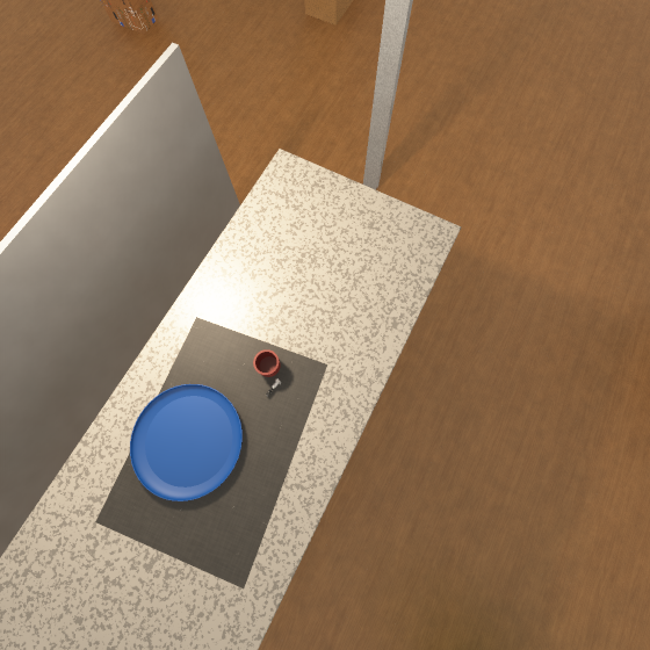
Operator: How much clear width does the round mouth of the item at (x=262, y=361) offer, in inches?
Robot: 2.0 in
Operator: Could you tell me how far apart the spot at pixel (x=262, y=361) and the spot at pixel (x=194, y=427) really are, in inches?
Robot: 8.9 in
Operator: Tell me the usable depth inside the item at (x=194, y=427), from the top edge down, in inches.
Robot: 0.7 in
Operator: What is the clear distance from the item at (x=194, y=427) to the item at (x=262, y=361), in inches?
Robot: 3.8 in
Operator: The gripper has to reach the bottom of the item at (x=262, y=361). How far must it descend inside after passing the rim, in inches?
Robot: 1.7 in
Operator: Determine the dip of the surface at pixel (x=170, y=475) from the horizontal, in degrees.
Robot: 0 degrees
